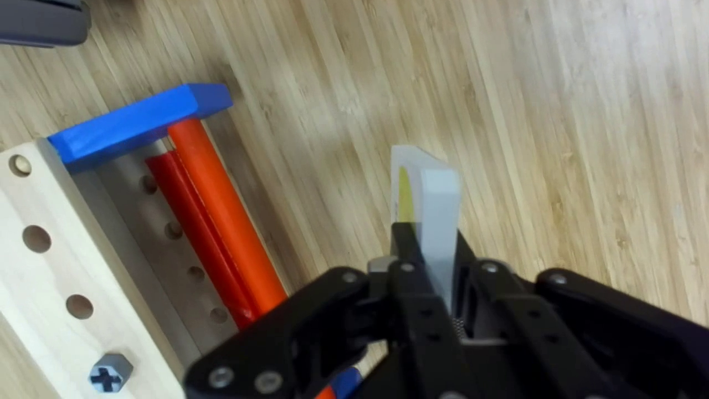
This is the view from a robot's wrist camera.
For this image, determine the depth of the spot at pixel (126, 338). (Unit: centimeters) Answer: approximately 22.0 cm
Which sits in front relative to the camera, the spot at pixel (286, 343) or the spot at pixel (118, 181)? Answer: the spot at pixel (286, 343)
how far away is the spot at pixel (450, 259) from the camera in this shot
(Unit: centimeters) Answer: approximately 14.5 cm
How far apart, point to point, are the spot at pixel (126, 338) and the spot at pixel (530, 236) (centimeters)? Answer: approximately 28.2 cm
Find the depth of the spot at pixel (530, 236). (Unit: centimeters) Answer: approximately 31.7 cm
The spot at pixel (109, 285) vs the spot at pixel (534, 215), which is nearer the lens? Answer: the spot at pixel (109, 285)
